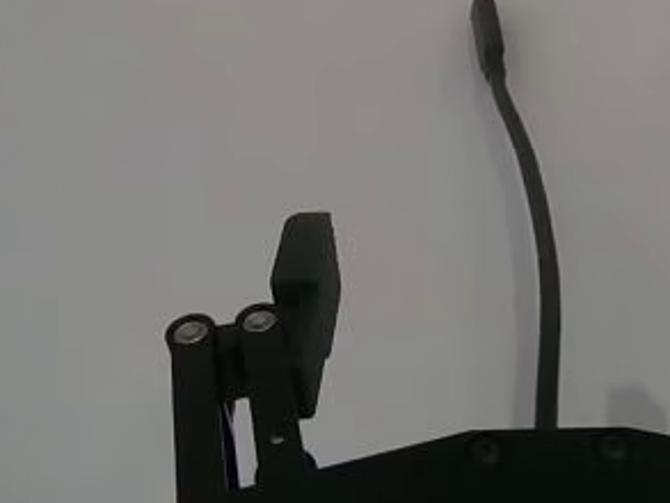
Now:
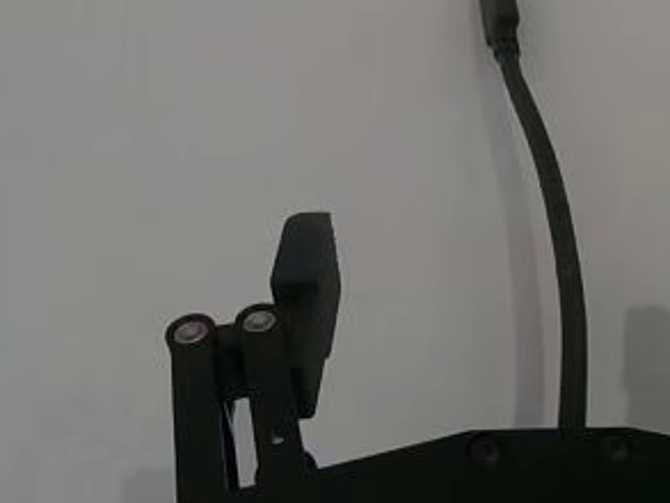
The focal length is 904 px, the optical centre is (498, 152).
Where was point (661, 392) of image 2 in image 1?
[637, 340]
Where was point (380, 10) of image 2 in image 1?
[391, 58]
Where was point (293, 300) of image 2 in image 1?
on the gripper
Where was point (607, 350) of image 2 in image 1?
[591, 313]
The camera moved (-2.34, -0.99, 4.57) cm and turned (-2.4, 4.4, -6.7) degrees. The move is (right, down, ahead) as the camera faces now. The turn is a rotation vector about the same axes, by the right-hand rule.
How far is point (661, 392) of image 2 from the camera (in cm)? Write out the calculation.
Match in image 1: (637, 340)
Lens distortion: small
With the camera's turn undone = (637, 340) rotated by (2.4, -4.4, 6.7) degrees = (546, 310)
Parallax in x = 546 − 661 = -115 px
Pixels from centre = 546 − 498 = 48 px
Depth = (focal length × move right − pixels from centre × move ahead) / parallax = (904 × (-2.34) − 48 × 4.57) / (-115) = (-2115.36 − 219.36) / (-115) = -2334.72 / (-115) = 20.3 cm
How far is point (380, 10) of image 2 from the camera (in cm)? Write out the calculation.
Match in image 1: (391, 58)
Lens distortion: small
With the camera's turn undone = (391, 58) rotated by (2.4, -4.4, 6.7) degrees = (333, 2)
Parallax in x = 333 − 380 = -47 px
Pixels from centre = 333 − 498 = -165 px
Depth = (focal length × move right − pixels from centre × move ahead) / parallax = (904 × (-2.34) − (-165) × 4.57) / (-47) = (-2115.36 − (-754.05)) / (-47) = -1361.31 / (-47) = 29.0 cm
